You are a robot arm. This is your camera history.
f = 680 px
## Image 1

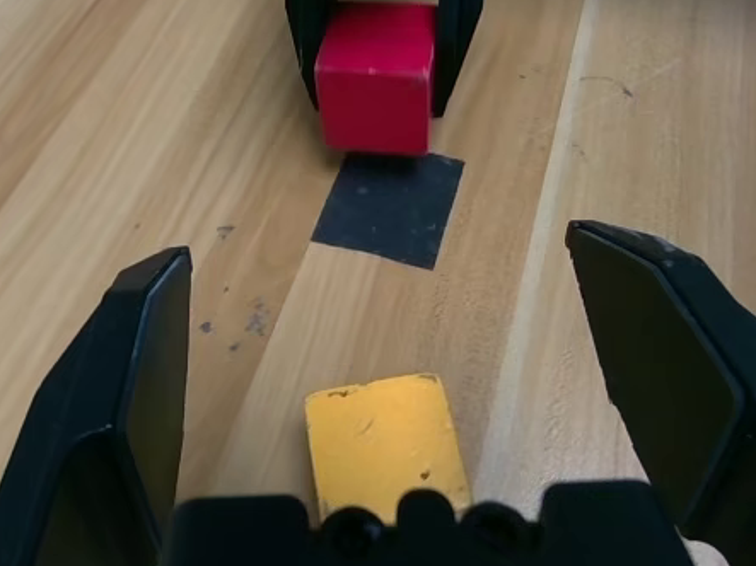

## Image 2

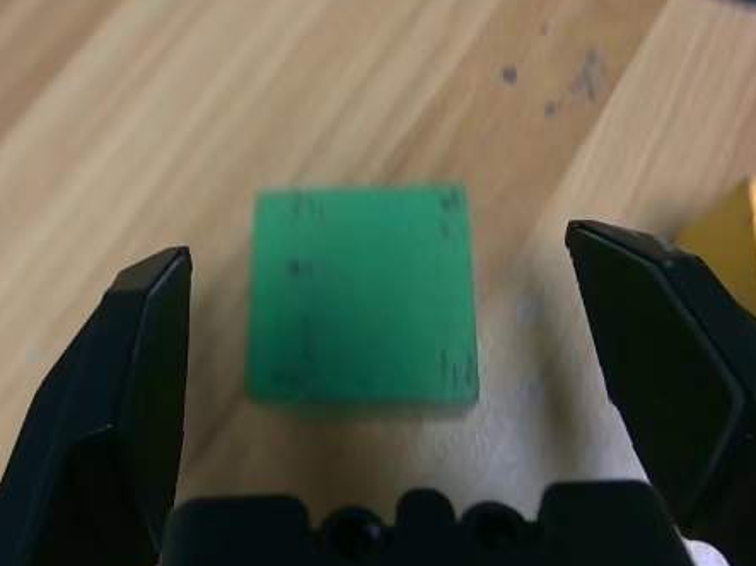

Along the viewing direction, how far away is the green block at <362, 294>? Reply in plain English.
The depth is 122 millimetres.
